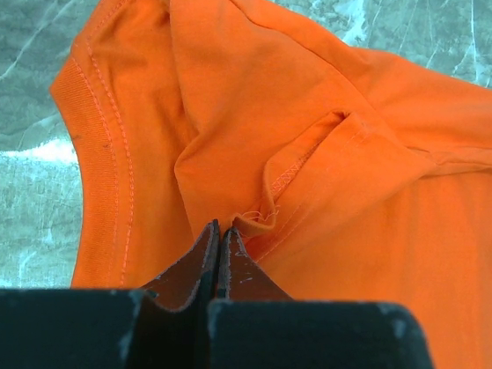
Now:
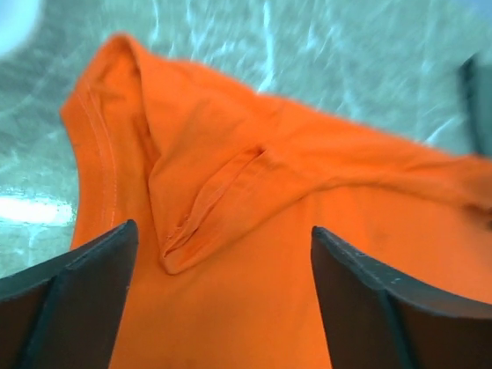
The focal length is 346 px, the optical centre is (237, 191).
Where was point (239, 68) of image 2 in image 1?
[316, 10]
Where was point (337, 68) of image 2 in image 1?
[461, 4]
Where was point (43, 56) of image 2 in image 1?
[30, 3]
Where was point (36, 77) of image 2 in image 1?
[21, 36]
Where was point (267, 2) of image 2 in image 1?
out of view
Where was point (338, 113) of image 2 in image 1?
[456, 73]
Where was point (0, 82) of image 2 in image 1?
out of view
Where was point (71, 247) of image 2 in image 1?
[74, 277]
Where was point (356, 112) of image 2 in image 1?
[483, 72]
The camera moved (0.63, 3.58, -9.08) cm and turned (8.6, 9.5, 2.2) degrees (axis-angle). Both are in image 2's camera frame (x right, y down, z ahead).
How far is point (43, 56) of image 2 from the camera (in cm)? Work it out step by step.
Same point in image 1: (30, 3)
Lens distortion: small
Without the rotation = (30, 3) rotated by (-8.6, -9.5, -2.2) degrees = (-45, 57)
Disparity in x = -45 - 43 = -88 px
Pixels from centre = -45 - 237 = -282 px
Depth = (focal length * move right - pixels from centre * move ahead) / disparity = (346 * 0.63 - (-282) * (-9.08)) / (-88) = (217.98 - 2560.56) / (-88) = -2342.58 / (-88) = 26.6 cm
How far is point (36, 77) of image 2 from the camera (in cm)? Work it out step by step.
Same point in image 1: (21, 36)
Lens distortion: small
Without the rotation = (21, 36) rotated by (-8.6, -9.5, -2.2) degrees = (-59, 89)
Disparity in x = -59 - 36 = -95 px
Pixels from centre = -59 - 237 = -296 px
Depth = (focal length * move right - pixels from centre * move ahead) / disparity = (346 * 0.63 - (-296) * (-9.08)) / (-95) = (217.98 - 2687.68) / (-95) = -2469.7 / (-95) = 26.0 cm
